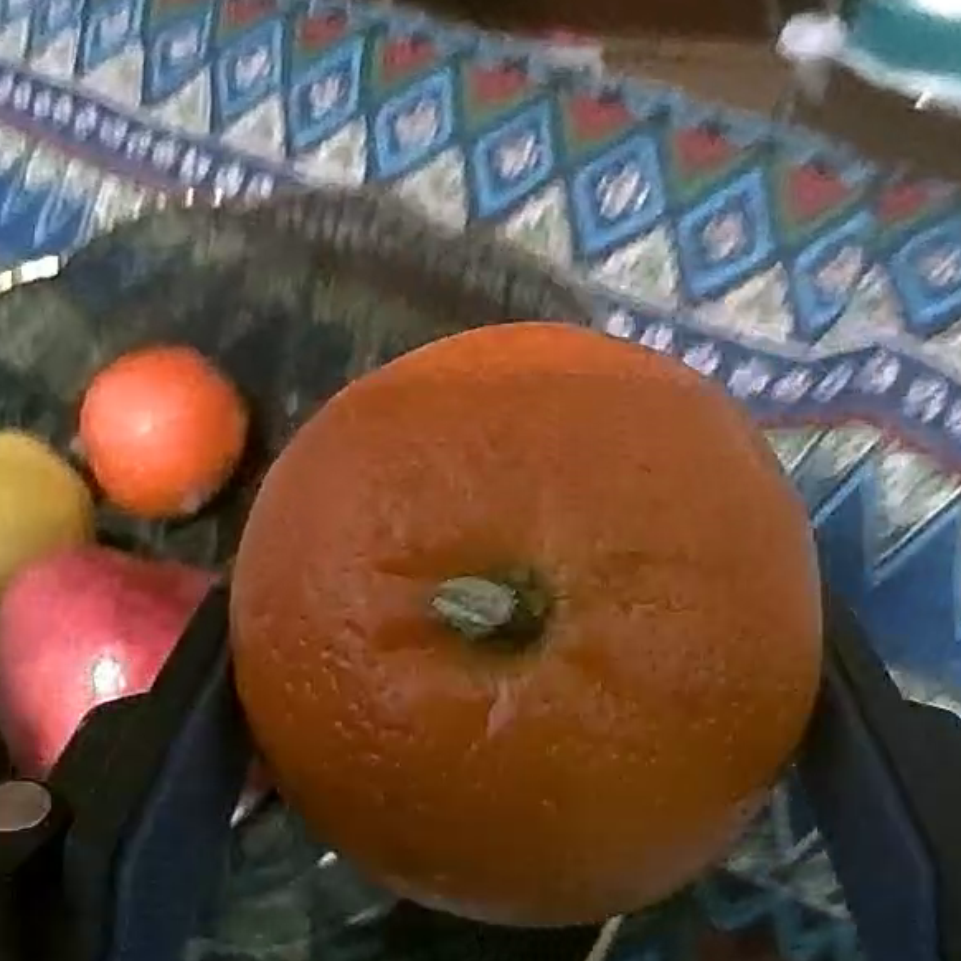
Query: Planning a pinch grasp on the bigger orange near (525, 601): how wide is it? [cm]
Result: 5.6cm
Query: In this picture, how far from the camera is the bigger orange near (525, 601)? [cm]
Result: 8.2cm
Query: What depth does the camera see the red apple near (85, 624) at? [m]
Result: 0.186m
